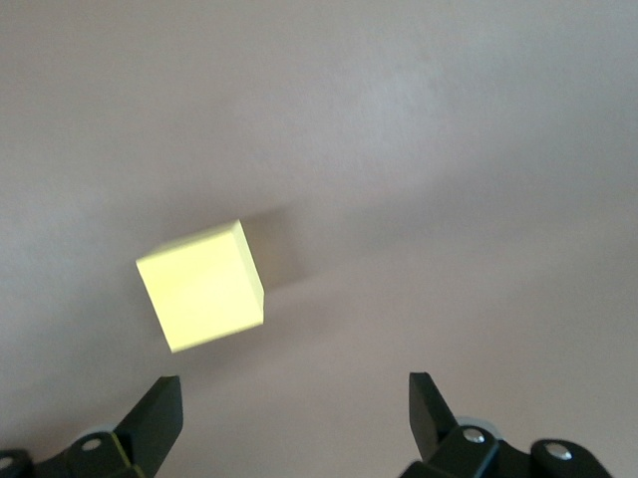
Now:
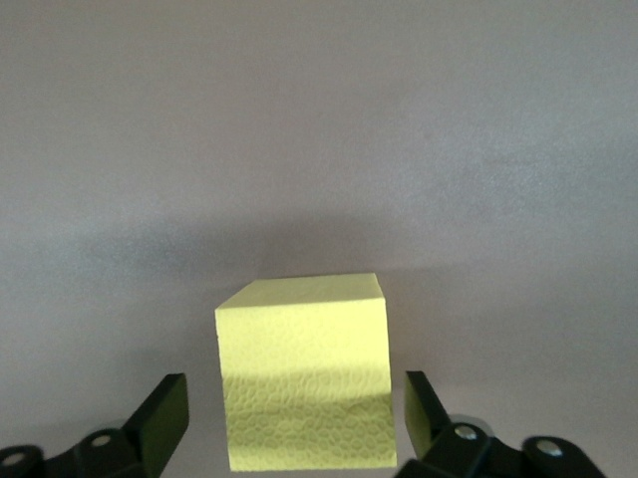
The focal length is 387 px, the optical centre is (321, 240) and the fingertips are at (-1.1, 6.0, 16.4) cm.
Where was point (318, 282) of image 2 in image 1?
[201, 233]
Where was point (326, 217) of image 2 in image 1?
[198, 192]
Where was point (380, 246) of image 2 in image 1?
[238, 202]
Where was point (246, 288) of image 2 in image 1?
[155, 247]
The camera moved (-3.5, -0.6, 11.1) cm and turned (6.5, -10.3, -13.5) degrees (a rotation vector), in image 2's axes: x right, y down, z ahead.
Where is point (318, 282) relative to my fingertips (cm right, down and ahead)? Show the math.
Match in image 1: (201, 233)
Lens distortion: small
Corrected for the turn = (201, 233) rotated by (-6.5, 10.3, 13.5) degrees = (273, 257)
Disparity in x = 273 − 318 = -45 px
Pixels from centre = 273 − 321 = -48 px
Depth = (focal length × move right − pixels from centre × move ahead) ÷ disparity = (387 × (-3.5) − (-48) × 11.1) ÷ (-45) = (-1354.5 − (-532.8)) ÷ (-45) = -821.7 ÷ (-45) = 18.3 cm
Right of the camera = (x − centre x) × depth ÷ focal length = (318 − 321) × 18.3 ÷ 387 = -0.1 cm
Down from the camera = (y − centre y) × depth ÷ focal length = (282 − 240) × 18.3 ÷ 387 = 2.0 cm
From the fingertips = (right, down, depth) − fingertips = (-0.1, 2.0, 18.3) − (-1.1, 6.0, 16.4) = (1.0, -4.0, 1.9) cm
Is that point where the fingertips would close? no
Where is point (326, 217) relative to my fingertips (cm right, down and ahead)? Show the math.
Match in image 1: (198, 192)
Lens distortion: small
Corrected for the turn = (198, 192) rotated by (-6.5, 10.3, 13.5) degrees = (280, 219)
Disparity in x = 280 − 326 = -46 px
Pixels from centre = 280 − 321 = -41 px
Depth = (focal length × move right − pixels from centre × move ahead) ÷ disparity = (387 × (-3.5) − (-41) × 11.1) ÷ (-46) = (-1354.5 − (-455.1)) ÷ (-46) = -899.4 ÷ (-46) = 19.6 cm
Right of the camera = (x − centre x) × depth ÷ focal length = (326 − 321) × 19.6 ÷ 387 = 0.3 cm
Down from the camera = (y − centre y) × depth ÷ focal length = (217 − 240) × 19.6 ÷ 387 = -1.2 cm
From the fingertips = (right, down, depth) − fingertips = (0.3, -1.2, 19.6) − (-1.1, 6.0, 16.4) = (1.4, -7.2, 3.2) cm
Is that point where the fingertips would close? no
